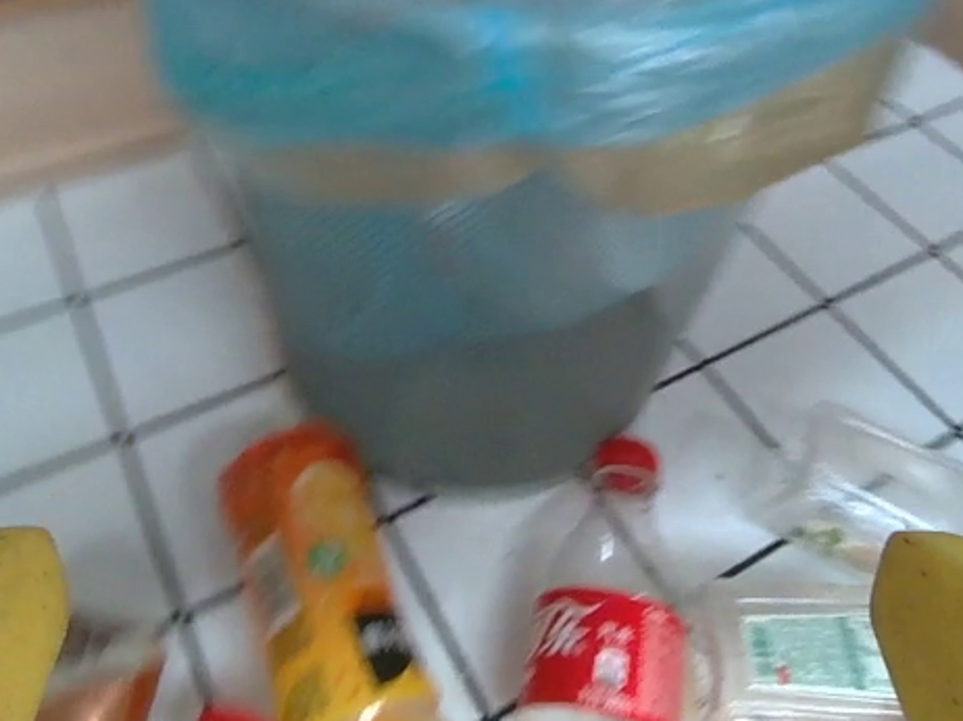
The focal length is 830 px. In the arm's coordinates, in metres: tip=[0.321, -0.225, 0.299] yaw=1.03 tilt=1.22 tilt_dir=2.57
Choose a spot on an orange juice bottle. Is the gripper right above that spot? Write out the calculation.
Orange juice bottle: at (357, 703)
Spot straight below the gripper: below the picture
Error right in the picture: about -0.022 m
Error up in the picture: about 0.047 m
Picture right, in the arm's axes = (cos(yaw), sin(yaw)) = (cos(1.03), sin(1.03)) = (0.515, 0.857)
Picture up, in the arm's axes = (-sin(yaw), cos(yaw)) = (-0.857, 0.515)
Move = error right * picture right + error up * picture up = -0.022 * (0.515, 0.857) + 0.047 * (-0.857, 0.515) = (-0.052, 0.005) m
Goal = tip + move = (0.321, -0.225) + (-0.052, 0.005) = (0.269, -0.220) m
Distance to move = sqrt((-0.052)^2 + 0.005^2) = 0.052 m
Lined up (within 0.02 m)? 0.052 >= 0.02, so no
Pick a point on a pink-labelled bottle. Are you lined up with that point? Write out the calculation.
Pink-labelled bottle: at (601, 692)
Spot straight below the gripper: below the picture
Error right in the picture: about 0.065 m
Error up in the picture: about 0.052 m
Picture right, in the arm's axes = (cos(yaw), sin(yaw)) = (cos(1.03), sin(1.03)) = (0.515, 0.857)
Picture up, in the arm's axes = (-sin(yaw), cos(yaw)) = (-0.857, 0.515)
Move = error right * picture right + error up * picture up = 0.065 * (0.515, 0.857) + 0.052 * (-0.857, 0.515) = (-0.011, 0.082) m
Goal = tip + move = (0.321, -0.225) + (-0.011, 0.082) = (0.310, -0.143) m
Distance to move = sqrt((-0.011)^2 + 0.082^2) = 0.083 m
Lined up (within 0.02 m)? 0.083 >= 0.02, so no
